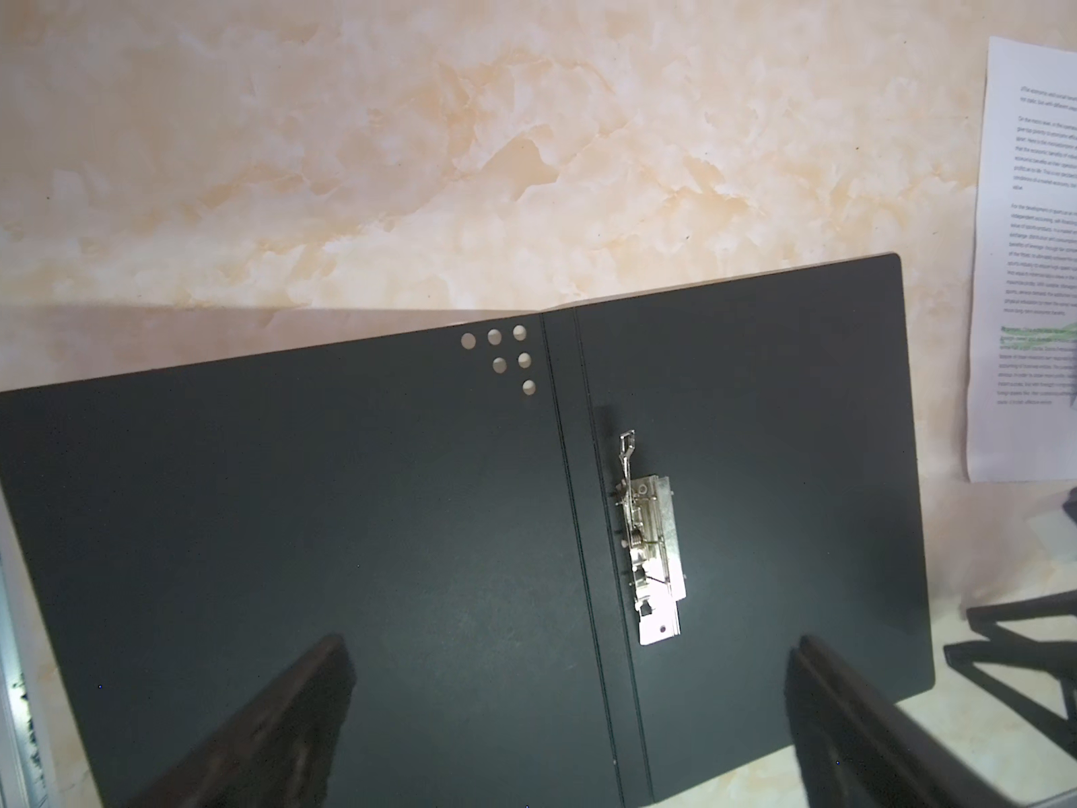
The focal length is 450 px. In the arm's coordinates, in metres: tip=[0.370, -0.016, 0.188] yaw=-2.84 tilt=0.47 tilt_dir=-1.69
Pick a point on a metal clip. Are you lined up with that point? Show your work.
Metal clip: at (644, 495)
Spot straight below the gripper: (501, 486)
Offset right in the image ≈ 0.086 m
Offset up in the image ≈ -0.008 m
Image right, in the arm's axes = (cos(yaw), sin(yaw)) = (cos(-2.84), sin(-2.84)) = (-0.955, -0.297)
Image up, in the arm's axes = (-sin(yaw), cos(yaw)) = (0.297, -0.955)
Move = offset right * image right + offset up * image up = 0.086 * (-0.955, -0.297) + (-0.008) * (0.297, -0.955) = (-0.085, -0.018) m
Goal = tip + move = (0.370, -0.016) + (-0.085, -0.018) = (0.285, -0.034) m
Length of the move = sqrt((-0.085)^2 + (-0.018)^2) = 0.087 m
Lined up (within 0.02 m)? 0.087 >= 0.02, so no
